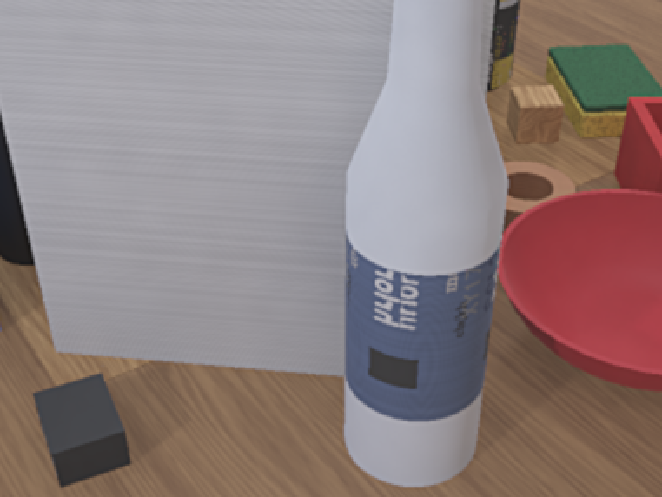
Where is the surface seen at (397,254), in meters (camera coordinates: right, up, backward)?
(0.024, -0.002, -0.349)

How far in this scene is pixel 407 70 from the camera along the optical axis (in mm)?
323

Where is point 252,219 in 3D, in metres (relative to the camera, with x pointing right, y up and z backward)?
(-0.034, 0.013, -0.426)

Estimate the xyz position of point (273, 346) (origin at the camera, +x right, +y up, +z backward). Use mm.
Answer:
(-28, -47, -468)

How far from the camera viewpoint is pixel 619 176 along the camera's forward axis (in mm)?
613

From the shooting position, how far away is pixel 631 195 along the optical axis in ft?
1.74

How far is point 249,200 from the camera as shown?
1.377ft

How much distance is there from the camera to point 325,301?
0.45 meters

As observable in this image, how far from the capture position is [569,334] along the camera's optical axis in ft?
1.61

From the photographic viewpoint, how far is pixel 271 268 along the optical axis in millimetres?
440

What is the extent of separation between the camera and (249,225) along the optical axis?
1.402 ft

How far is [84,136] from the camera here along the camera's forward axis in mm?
411

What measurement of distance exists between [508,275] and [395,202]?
0.17 metres
